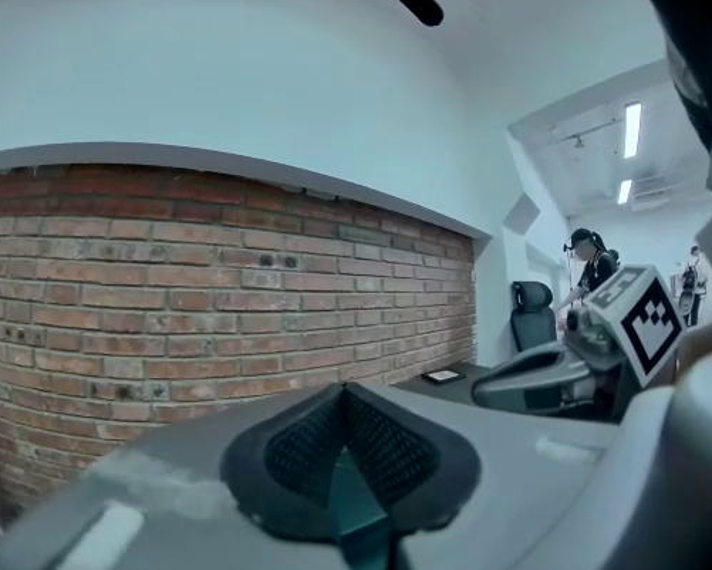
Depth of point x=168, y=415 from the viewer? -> From where the picture was taken, point x=168, y=415 is about 37.5 centimetres away.
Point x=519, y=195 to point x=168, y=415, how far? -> The direct distance between point x=519, y=195 and point x=168, y=415 works out to 159.1 centimetres.
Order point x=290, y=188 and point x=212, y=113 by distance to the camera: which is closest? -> When point x=290, y=188 and point x=212, y=113 are compared by distance to the camera, the closer is point x=212, y=113.
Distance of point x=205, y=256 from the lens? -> Seen from the camera, point x=205, y=256 lies at a depth of 45.7 centimetres.
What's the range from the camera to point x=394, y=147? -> From the viewpoint of this photo, point x=394, y=147 is 65.8 centimetres away.
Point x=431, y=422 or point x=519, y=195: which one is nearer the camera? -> Between point x=431, y=422 and point x=519, y=195, the one more in the foreground is point x=431, y=422.
